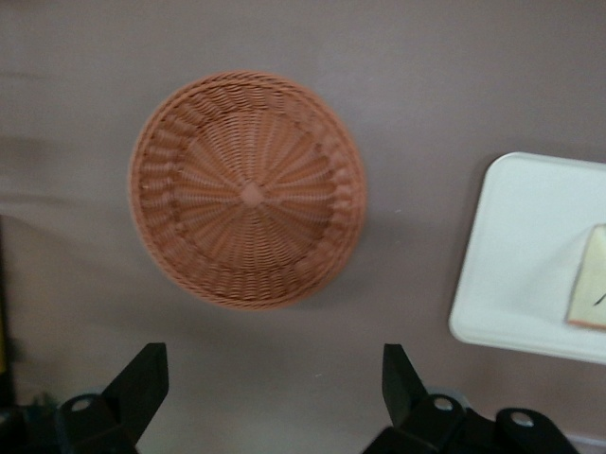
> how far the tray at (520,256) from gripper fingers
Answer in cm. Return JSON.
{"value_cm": 44.8}
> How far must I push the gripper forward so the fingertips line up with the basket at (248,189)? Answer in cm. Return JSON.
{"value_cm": 33.6}
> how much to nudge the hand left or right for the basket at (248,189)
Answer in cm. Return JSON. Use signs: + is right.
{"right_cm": -6.1}
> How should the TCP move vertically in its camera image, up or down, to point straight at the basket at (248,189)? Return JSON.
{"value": "up"}
